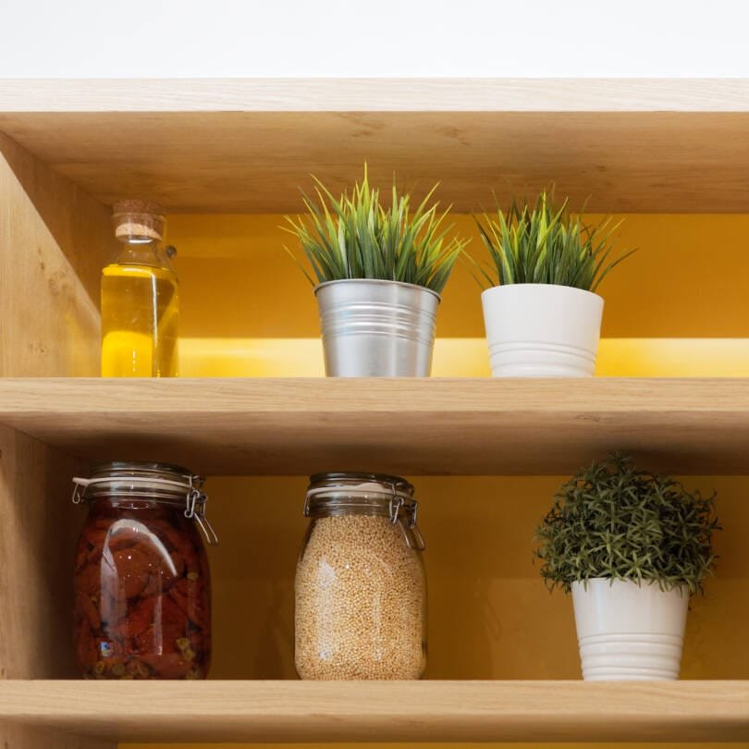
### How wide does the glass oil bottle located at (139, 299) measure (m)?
Roughly 0.068 m.

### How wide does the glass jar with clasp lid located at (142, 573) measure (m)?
Roughly 0.109 m.

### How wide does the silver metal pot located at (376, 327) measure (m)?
Roughly 0.093 m.

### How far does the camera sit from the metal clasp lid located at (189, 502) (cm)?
Roughly 173.9 cm.

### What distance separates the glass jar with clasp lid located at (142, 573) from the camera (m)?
Roughly 1.674 m.

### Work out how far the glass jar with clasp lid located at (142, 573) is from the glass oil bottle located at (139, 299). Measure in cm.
Roughly 25.9 cm.

